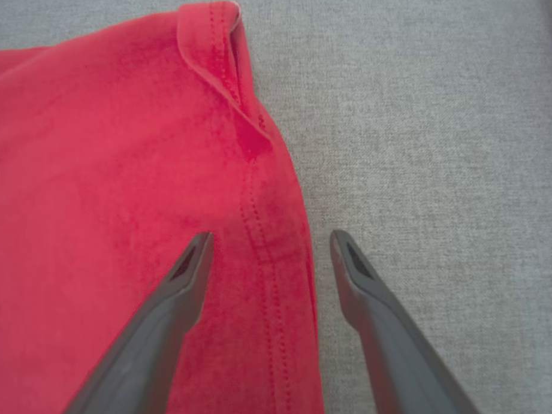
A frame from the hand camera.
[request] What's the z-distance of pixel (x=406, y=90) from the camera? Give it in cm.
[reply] Around 14 centimeters.
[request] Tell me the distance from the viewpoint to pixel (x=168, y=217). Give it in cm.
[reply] I'd say 12 centimeters.
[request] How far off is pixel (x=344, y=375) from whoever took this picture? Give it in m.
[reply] Depth: 0.10 meters.
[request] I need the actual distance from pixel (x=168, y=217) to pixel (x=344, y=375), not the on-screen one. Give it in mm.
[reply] Straight line: 93 millimeters.
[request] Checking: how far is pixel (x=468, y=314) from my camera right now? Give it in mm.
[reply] It's about 105 millimeters away.
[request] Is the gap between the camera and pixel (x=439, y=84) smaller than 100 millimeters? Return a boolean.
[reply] false
